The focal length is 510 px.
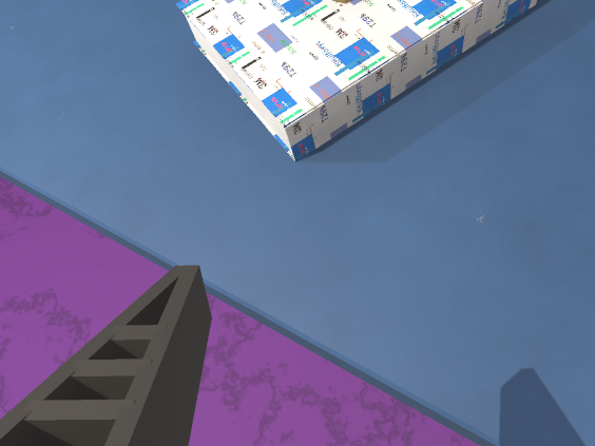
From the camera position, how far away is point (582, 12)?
0.314 m

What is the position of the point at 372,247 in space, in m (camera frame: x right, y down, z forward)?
(0.039, 0.013, 0.266)

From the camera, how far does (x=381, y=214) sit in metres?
0.273

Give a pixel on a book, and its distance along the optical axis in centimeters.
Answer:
[359, 39], 29.1 centimeters

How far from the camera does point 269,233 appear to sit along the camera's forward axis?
0.280 m

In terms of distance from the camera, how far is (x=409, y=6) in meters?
0.296

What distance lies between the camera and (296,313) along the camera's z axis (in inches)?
10.09

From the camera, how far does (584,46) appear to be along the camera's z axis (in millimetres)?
301

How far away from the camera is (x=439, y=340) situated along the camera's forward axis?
0.238m

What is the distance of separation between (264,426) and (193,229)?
27.91 inches

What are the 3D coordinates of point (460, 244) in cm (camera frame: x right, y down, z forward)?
(8.3, 1.1, 25.8)

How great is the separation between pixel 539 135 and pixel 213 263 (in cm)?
19.3

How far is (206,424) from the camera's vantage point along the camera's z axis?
3.031 ft

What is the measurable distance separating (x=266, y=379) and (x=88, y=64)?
70.3cm
